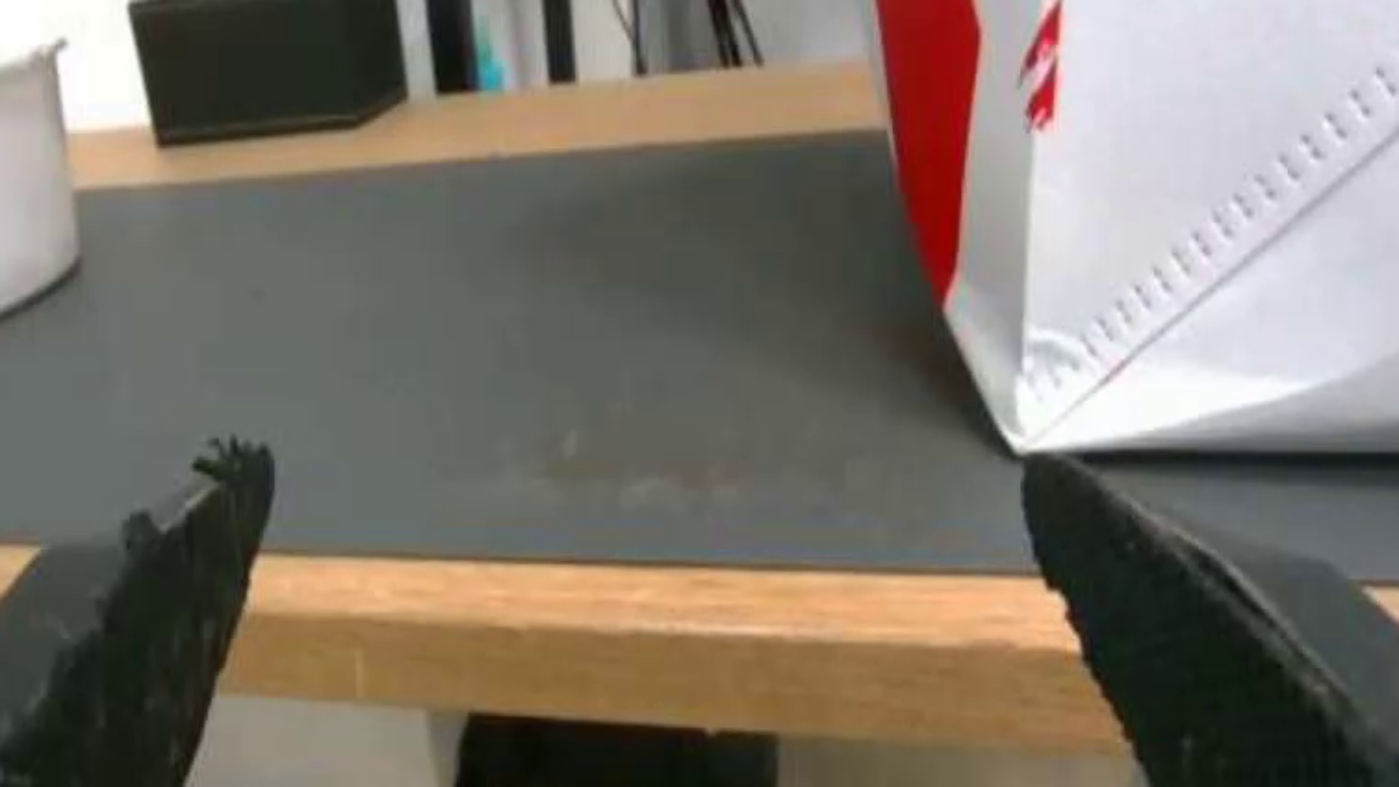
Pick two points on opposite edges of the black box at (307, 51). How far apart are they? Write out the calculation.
Real span ≈ 22.5 cm
Edges: (144, 76), (399, 38)
Span in pixels = √((399 - 144)² + (76 - 38)²) = 258 px
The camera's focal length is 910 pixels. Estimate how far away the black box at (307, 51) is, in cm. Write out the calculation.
Depth = focal length × real span / span in pixels = 910 × 22.5 / 258 = 79.4 cm
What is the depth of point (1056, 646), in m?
0.218
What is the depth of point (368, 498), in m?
0.297
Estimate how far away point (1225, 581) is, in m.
0.088
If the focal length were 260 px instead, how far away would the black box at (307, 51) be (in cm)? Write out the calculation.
Depth = focal length × real span / span in pixels = 260 × 22.5 / 258 = 22.7 cm
